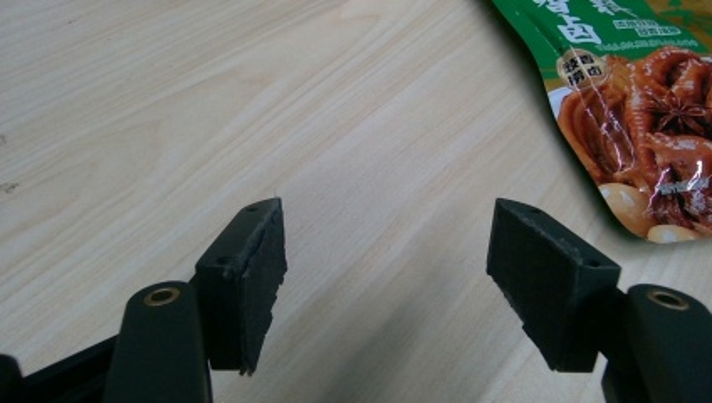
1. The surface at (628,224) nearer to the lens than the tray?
This photo doesn't show any tray.
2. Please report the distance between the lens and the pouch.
approx. 167 mm
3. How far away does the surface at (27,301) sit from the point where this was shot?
approx. 124 mm
